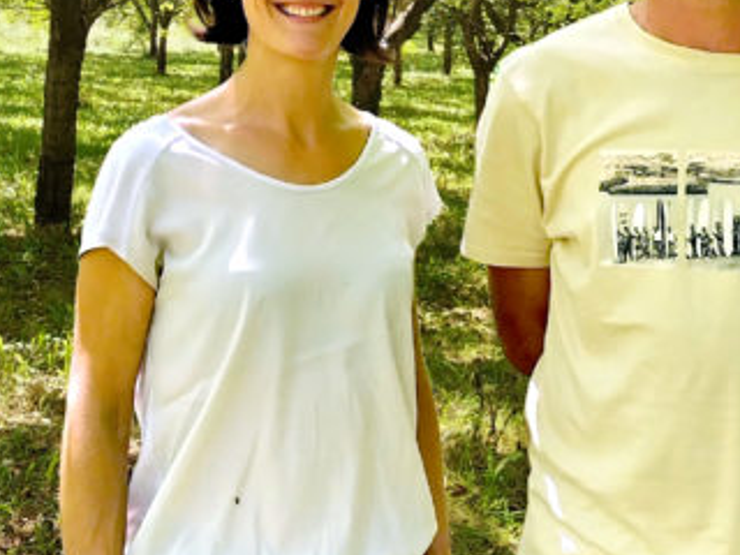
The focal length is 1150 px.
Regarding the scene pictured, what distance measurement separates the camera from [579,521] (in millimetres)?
2006

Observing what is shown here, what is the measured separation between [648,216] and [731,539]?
553 millimetres

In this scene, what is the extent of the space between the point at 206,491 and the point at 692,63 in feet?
3.60

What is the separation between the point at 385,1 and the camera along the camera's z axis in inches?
89.3

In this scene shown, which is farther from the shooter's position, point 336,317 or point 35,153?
point 35,153

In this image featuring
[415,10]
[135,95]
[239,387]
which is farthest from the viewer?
[135,95]

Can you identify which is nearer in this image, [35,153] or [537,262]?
[537,262]

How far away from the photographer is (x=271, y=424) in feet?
6.26

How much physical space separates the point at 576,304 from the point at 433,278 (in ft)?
27.4

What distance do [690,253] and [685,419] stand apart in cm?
28

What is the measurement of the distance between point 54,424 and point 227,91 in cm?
503

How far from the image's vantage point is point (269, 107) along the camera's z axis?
2.06 metres

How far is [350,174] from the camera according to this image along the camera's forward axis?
2.03 m

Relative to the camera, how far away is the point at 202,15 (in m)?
2.27

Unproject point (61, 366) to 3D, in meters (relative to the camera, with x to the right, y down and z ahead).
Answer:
(-1.95, 0.55, 7.66)

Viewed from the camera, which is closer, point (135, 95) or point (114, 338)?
point (114, 338)

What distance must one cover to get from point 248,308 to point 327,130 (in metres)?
0.42

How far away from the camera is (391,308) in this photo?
2.01 meters

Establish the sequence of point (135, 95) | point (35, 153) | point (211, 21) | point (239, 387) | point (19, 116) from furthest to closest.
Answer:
point (135, 95) > point (19, 116) > point (35, 153) > point (211, 21) > point (239, 387)

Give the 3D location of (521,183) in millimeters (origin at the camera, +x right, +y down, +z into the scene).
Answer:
(286, -177, 2143)

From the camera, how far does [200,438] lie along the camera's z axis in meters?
1.91

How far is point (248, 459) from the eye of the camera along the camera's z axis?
1924 millimetres

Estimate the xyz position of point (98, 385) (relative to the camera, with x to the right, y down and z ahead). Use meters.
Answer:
(-0.43, 0.17, 1.91)
